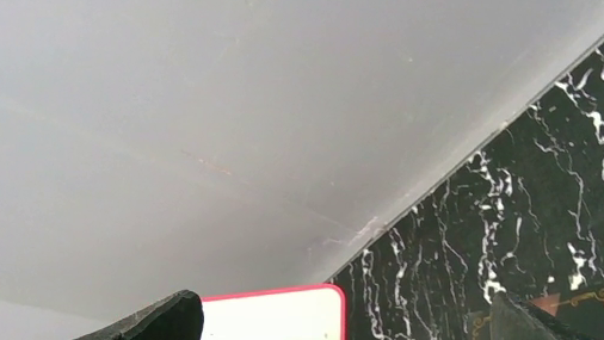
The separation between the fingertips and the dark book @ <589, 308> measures 32 cm.
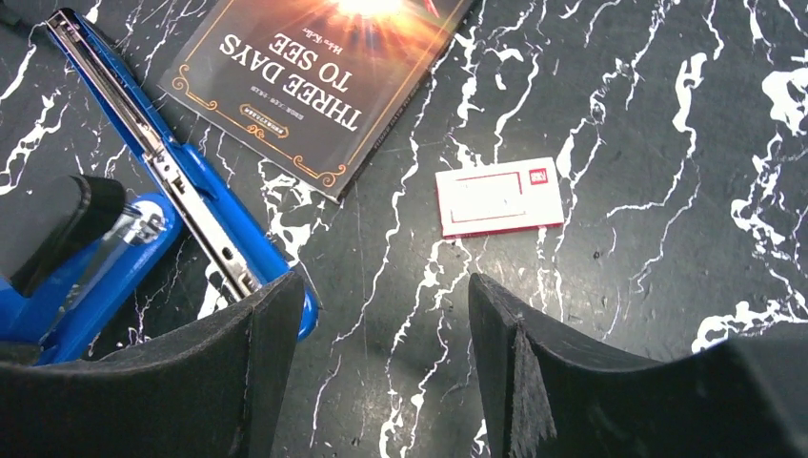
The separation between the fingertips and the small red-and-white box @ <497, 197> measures 12 cm.
